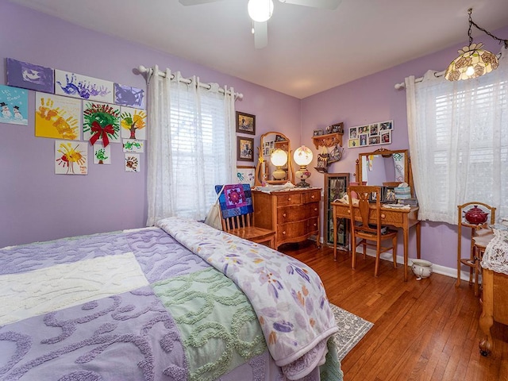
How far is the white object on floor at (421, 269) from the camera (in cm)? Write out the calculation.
Endpoints: (411, 269), (432, 269)
Real size ≈ 23.5 cm
Apparent size = 432 - 411 = 21 px
Focal length ≈ 220 px
Depth = focal length · real size / apparent size = 220 · 23.5 / 21 = 246.2 cm
